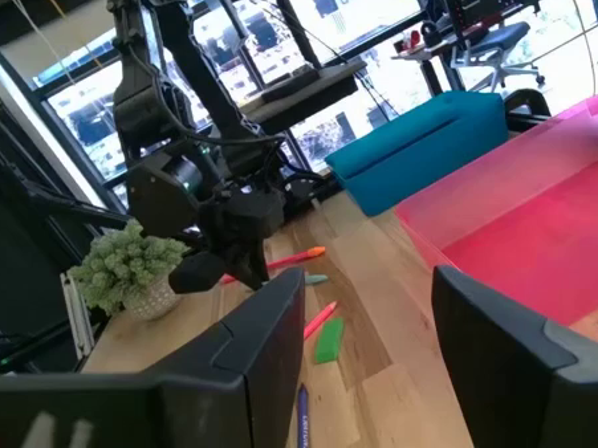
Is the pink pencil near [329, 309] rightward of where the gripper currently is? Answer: No
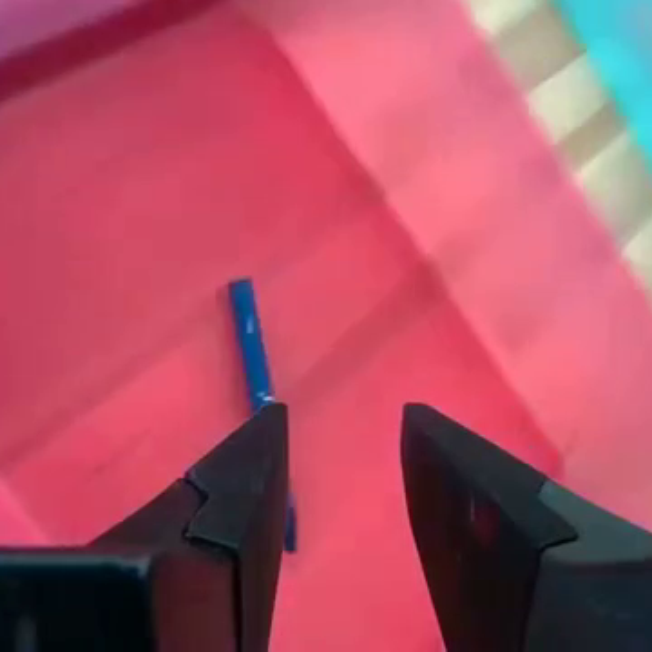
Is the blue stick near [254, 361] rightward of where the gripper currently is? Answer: No
